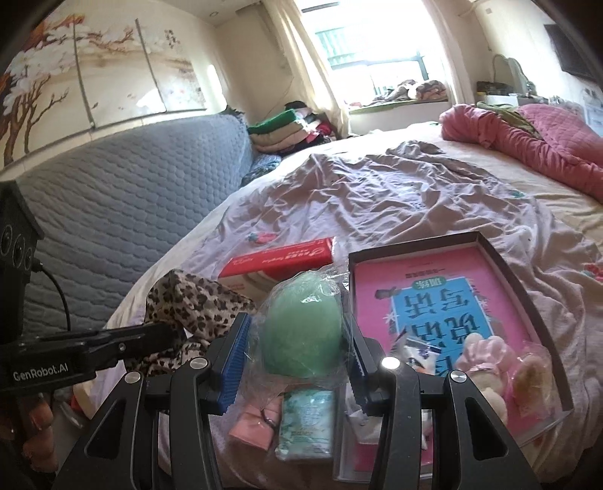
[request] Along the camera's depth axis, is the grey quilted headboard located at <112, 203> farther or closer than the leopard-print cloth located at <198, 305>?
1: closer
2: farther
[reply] 2
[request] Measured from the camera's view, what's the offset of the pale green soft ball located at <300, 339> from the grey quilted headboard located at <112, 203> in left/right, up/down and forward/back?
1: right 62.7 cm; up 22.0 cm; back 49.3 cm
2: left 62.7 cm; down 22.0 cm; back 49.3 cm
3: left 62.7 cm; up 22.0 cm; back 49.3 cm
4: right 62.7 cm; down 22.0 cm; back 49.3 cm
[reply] 4
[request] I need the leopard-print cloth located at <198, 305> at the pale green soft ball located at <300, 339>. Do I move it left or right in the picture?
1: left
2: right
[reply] 2
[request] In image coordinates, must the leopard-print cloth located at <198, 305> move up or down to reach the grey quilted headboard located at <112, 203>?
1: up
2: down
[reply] 1
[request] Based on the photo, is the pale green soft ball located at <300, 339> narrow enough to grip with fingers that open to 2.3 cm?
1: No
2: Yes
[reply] 1
